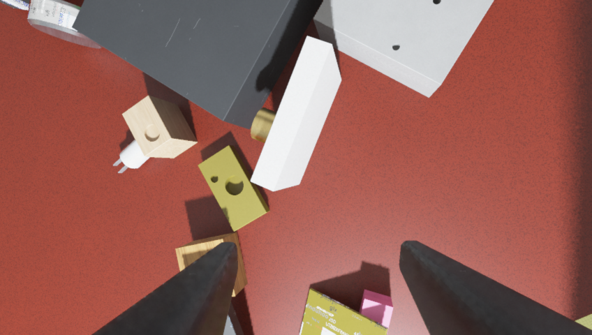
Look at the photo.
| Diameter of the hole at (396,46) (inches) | 0.3 in |
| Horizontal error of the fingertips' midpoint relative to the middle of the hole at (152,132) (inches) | 9.5 in |
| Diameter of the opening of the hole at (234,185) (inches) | 1.0 in |
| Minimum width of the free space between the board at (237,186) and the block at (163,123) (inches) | 1.2 in |
